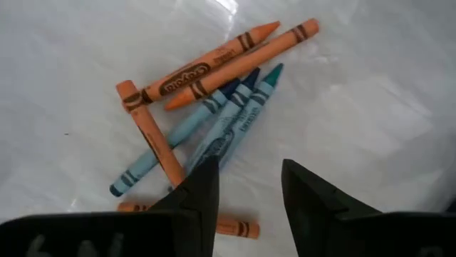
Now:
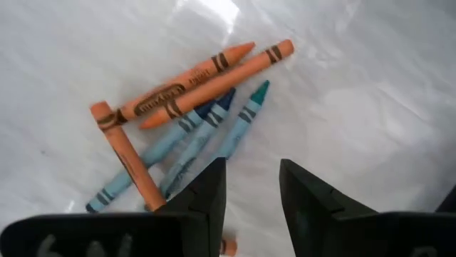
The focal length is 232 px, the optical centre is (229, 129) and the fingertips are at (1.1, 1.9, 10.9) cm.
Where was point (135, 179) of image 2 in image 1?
[160, 159]
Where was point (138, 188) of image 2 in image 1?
[164, 169]
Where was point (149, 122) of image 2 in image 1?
[174, 102]
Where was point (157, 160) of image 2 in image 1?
[181, 141]
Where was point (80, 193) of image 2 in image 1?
[103, 175]
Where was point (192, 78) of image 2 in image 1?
[217, 58]
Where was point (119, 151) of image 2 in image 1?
[145, 131]
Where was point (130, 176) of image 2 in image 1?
[156, 156]
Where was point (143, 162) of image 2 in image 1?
[168, 142]
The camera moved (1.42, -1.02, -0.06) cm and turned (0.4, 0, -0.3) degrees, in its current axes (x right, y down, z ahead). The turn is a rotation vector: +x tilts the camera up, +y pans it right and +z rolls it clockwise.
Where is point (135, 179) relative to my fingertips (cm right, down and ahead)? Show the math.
In image 1: (160, 159)
Lens distortion: small
Without the rotation = (160, 159) rotated by (-0.4, 0, 0.3) degrees = (160, 160)
Parallax in x = 160 − 135 = 25 px
Pixels from centre = 160 − 229 = -69 px
Depth = (focal length × move right − pixels from centre × move ahead) / parallax = (232 × 1.42 − (-69) × (-0.06)) / 25 = (329.44 − 4.14) / 25 = 325.3 / 25 = 13.0 cm
Right of the camera = (x − centre x) × depth / focal length = (135 − 229) × 13.0 / 232 = -5.3 cm
Down from the camera = (y − centre y) × depth / focal length = (179 − 129) × 13.0 / 232 = 2.8 cm
From the fingertips = (right, down, depth) − fingertips = (-5.3, 2.8, 13.0) − (1.1, 1.9, 10.9) = (-6.4, 0.9, 2.1) cm
Between the fingers? no
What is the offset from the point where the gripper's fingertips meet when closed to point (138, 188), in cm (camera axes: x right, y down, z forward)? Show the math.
In image 1: (164, 169)
Lens distortion: small
Without the rotation = (164, 169) rotated by (-0.4, 0, 0.3) degrees = (164, 170)
Parallax in x = 164 − 138 = 26 px
Pixels from centre = 164 − 229 = -65 px
Depth = (focal length × move right − pixels from centre × move ahead) / parallax = (232 × 1.42 − (-65) × (-0.06)) / 26 = (329.44 − 3.9) / 26 = 325.54 / 26 = 12.5 cm
Right of the camera = (x − centre x) × depth / focal length = (138 − 229) × 12.5 / 232 = -4.9 cm
Down from the camera = (y − centre y) × depth / focal length = (188 − 129) × 12.5 / 232 = 3.2 cm
From the fingertips = (right, down, depth) − fingertips = (-4.9, 3.2, 12.5) − (1.1, 1.9, 10.9) = (-6.0, 1.3, 1.6) cm
Between the fingers? no
